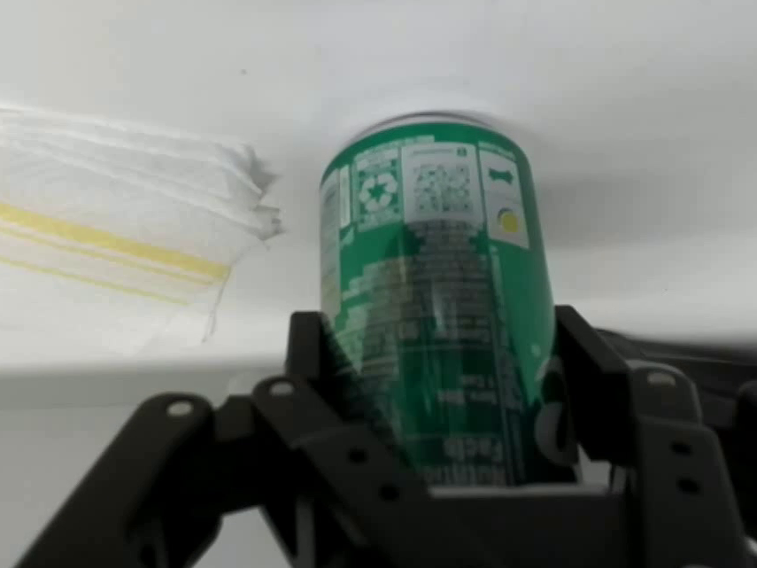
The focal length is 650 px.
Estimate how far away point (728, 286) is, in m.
0.244
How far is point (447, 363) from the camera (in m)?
0.131
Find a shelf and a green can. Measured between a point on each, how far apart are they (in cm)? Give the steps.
Shelf: pixel (697, 96), depth ≈ 15.2 cm
Green can: pixel (436, 303), depth ≈ 13.6 cm
Gap across the image ≈ 8.0 cm
Depth gap = 15.2 − 13.6 = 1.6 cm
Distance = √(gap across the image² + depth gap²) = √(8.0² + 1.6²) = 8.2 cm
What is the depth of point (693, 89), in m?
0.150
